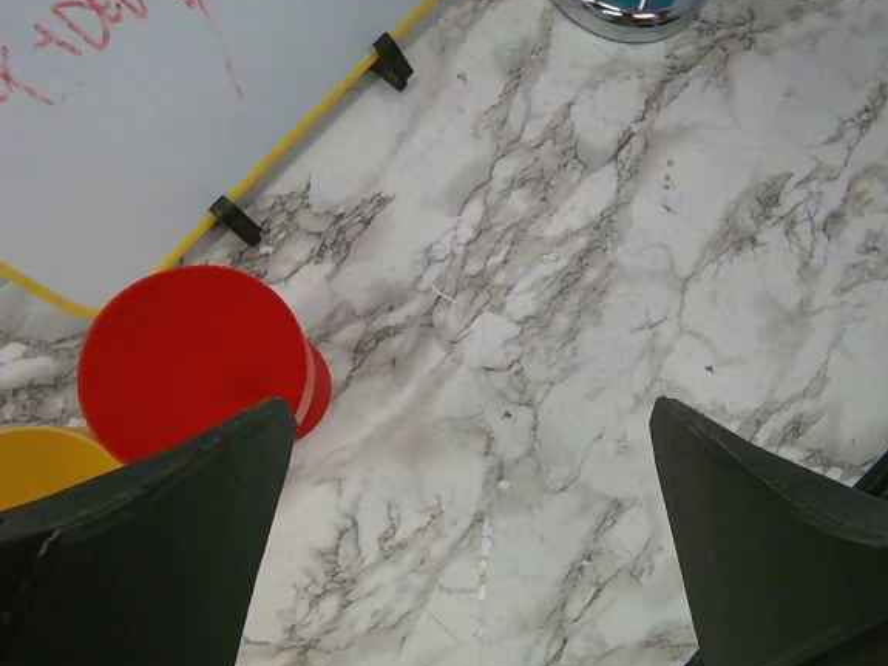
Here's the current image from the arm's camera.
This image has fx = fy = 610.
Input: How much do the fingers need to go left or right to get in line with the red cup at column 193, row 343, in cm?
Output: 13.0 centimetres to the left
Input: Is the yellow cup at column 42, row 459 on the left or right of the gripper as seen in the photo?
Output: left
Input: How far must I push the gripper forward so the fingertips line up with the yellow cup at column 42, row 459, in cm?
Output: approx. 2.8 centimetres
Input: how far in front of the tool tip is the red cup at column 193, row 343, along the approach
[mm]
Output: approx. 89 millimetres
